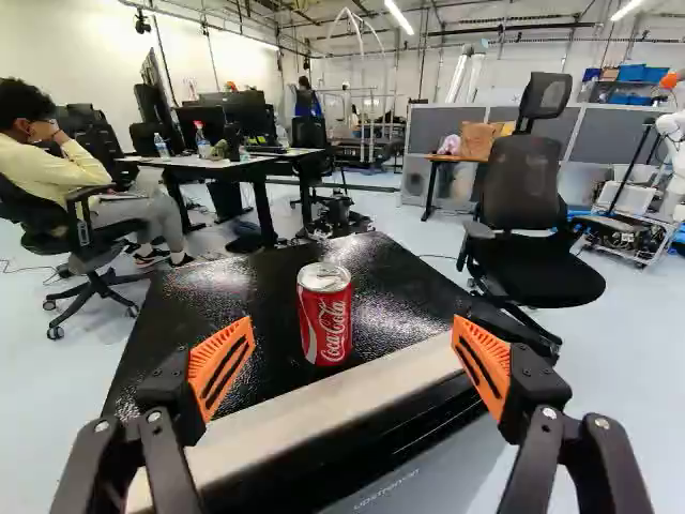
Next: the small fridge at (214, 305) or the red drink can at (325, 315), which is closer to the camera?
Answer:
The red drink can.
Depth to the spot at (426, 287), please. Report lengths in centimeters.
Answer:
42 centimeters.
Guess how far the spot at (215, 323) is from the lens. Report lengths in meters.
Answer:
0.34 meters.
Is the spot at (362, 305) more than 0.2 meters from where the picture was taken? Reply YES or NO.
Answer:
YES.
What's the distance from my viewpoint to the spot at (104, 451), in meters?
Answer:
0.09 meters.
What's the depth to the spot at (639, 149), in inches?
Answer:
74 inches.
